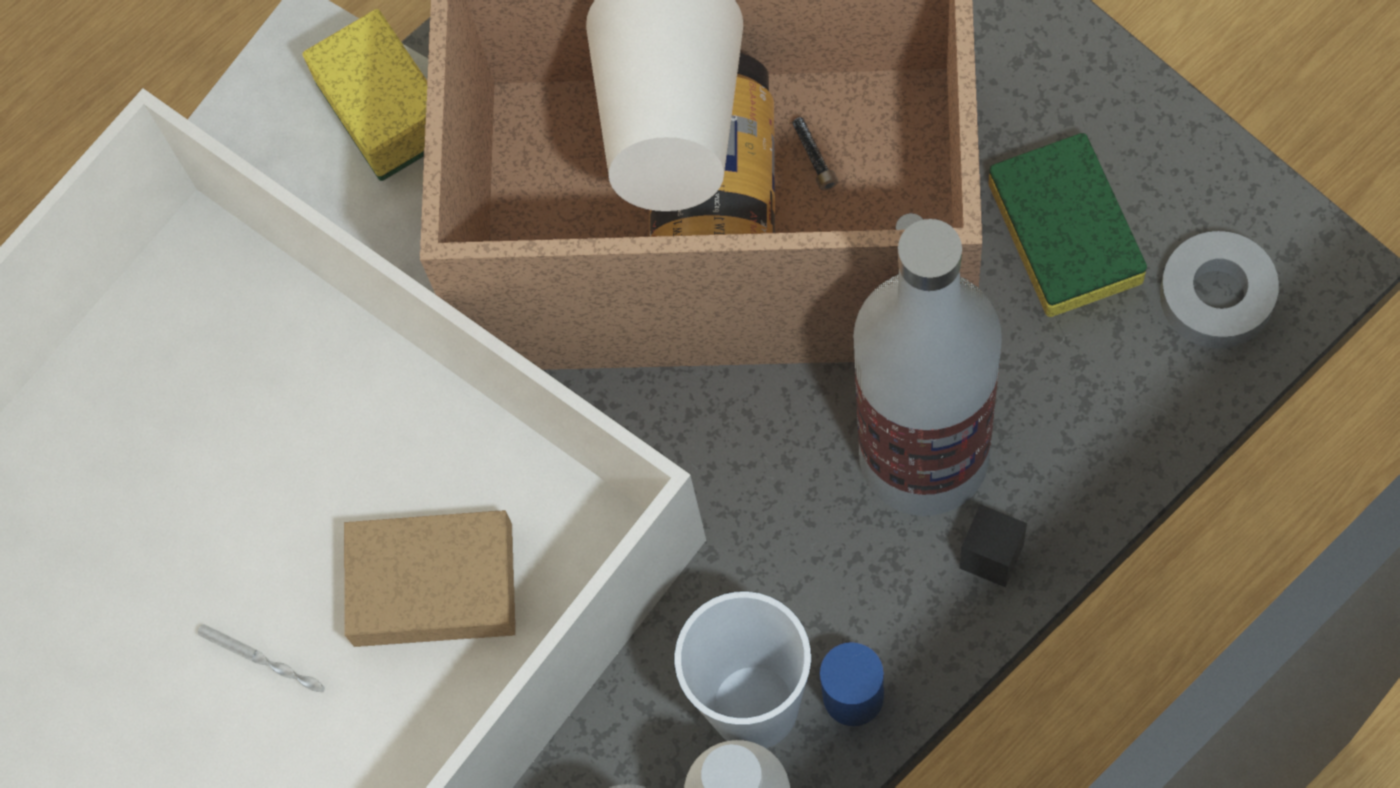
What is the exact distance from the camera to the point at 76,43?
2.63 meters

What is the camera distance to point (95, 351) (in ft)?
5.03

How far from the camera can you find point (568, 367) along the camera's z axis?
1.51 m

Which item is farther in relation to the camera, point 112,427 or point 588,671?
point 112,427

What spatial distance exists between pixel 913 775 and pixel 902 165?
91.2 centimetres

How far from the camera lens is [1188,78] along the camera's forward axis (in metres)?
2.53

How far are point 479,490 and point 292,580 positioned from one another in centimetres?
12.0

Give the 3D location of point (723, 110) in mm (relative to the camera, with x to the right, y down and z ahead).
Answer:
(13, -157, 1395)

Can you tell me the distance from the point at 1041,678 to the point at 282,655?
3.403ft

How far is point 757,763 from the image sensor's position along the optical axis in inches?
49.74

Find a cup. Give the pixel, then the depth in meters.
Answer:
[665, 95], 1.375 meters

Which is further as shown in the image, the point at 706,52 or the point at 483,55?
the point at 483,55

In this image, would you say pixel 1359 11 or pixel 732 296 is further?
pixel 1359 11

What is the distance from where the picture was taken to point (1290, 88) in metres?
2.51

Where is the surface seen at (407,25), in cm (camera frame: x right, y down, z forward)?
(-30.3, -38.1, 261.3)

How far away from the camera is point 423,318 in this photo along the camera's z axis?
1437 millimetres

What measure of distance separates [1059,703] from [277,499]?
103.3 cm

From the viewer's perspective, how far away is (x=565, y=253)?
1.35m
